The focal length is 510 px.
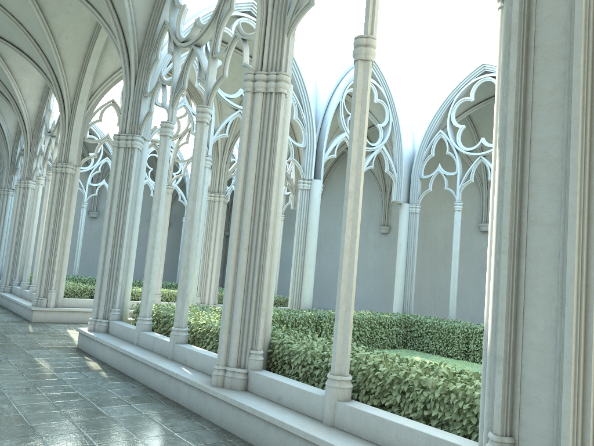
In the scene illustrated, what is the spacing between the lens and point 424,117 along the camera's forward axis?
1649 centimetres

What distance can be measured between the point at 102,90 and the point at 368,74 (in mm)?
10741

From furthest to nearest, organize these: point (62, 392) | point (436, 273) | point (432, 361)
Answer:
1. point (436, 273)
2. point (432, 361)
3. point (62, 392)

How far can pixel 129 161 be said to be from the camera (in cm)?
972

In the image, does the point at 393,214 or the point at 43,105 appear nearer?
the point at 43,105

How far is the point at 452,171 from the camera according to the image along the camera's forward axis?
19193 millimetres

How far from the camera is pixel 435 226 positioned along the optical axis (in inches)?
766

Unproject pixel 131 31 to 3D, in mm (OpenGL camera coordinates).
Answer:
(-3104, 3582, -9640)

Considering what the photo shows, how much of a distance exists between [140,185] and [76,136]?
4783mm

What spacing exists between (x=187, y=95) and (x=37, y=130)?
211 inches

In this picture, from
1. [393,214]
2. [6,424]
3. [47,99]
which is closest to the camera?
[6,424]

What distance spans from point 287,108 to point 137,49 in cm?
488

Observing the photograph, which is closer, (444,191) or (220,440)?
(220,440)

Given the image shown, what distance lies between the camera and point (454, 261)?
13.7 m

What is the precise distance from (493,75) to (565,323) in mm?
12024

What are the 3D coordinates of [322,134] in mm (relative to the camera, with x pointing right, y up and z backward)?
(639, 2240, -13027)

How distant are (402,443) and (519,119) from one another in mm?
2577

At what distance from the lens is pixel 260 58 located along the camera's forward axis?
248 inches

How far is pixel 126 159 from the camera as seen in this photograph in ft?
31.9

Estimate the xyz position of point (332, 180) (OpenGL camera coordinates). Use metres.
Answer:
(1.67, 2.02, -24.41)

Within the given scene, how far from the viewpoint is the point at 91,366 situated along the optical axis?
318 inches

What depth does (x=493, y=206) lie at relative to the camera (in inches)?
147
